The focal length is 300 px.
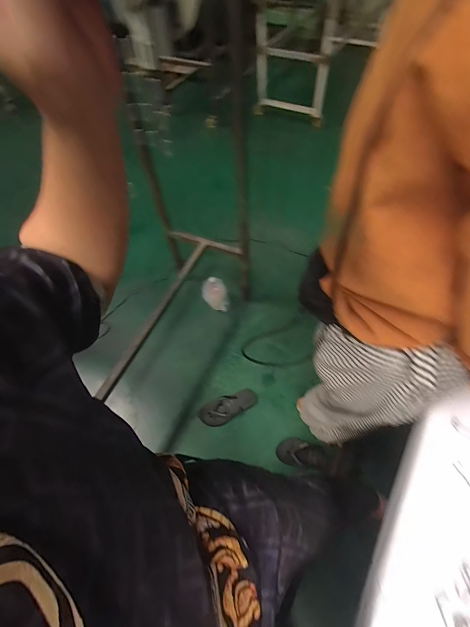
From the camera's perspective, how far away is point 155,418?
4.198ft

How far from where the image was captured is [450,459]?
0.418 m

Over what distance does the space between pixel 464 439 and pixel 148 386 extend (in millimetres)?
1159

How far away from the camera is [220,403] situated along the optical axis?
1.244 meters

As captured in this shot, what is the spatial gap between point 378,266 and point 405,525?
1.107ft

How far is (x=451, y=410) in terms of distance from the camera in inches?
17.67

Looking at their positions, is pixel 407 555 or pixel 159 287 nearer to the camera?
pixel 407 555

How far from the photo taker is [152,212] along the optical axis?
165.3 centimetres

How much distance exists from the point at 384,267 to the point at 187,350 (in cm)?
122.9

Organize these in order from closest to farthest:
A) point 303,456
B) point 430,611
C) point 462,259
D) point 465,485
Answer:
point 462,259
point 430,611
point 465,485
point 303,456

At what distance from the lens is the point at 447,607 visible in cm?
33.9

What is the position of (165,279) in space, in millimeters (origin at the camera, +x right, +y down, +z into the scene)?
(-362, -178, 1594)

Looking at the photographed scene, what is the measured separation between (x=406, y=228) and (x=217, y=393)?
1186 mm

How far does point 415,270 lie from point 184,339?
4.154 feet

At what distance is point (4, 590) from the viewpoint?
144 millimetres

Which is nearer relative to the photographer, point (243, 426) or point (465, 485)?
point (465, 485)

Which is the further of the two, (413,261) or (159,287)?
(159,287)

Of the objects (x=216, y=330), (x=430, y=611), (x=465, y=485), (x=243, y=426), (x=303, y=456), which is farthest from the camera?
(x=216, y=330)

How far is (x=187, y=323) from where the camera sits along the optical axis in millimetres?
1501

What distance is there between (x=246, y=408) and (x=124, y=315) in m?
0.817

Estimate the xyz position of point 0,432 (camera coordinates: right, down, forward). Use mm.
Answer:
(-135, 69, 175)

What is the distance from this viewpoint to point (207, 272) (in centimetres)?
158.9

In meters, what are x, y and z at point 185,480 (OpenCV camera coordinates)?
(-0.063, 0.212, 0.387)
